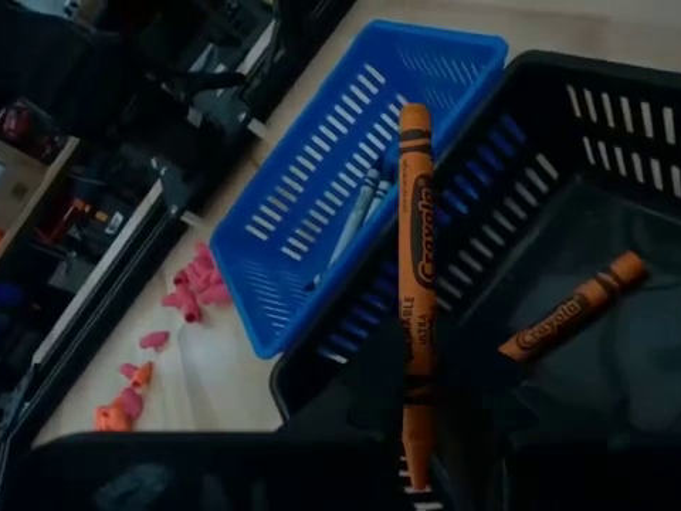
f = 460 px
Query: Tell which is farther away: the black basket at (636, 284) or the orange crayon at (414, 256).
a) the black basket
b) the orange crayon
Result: a) the black basket
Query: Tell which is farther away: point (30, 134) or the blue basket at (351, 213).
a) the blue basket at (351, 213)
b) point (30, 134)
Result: b) point (30, 134)
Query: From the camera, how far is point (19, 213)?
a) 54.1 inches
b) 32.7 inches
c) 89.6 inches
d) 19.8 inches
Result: c) 89.6 inches
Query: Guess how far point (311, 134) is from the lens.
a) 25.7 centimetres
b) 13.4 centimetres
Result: a) 25.7 centimetres
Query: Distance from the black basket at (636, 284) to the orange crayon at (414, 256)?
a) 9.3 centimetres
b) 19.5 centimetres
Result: a) 9.3 centimetres
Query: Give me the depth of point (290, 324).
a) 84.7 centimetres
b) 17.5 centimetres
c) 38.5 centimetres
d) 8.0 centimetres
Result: b) 17.5 centimetres
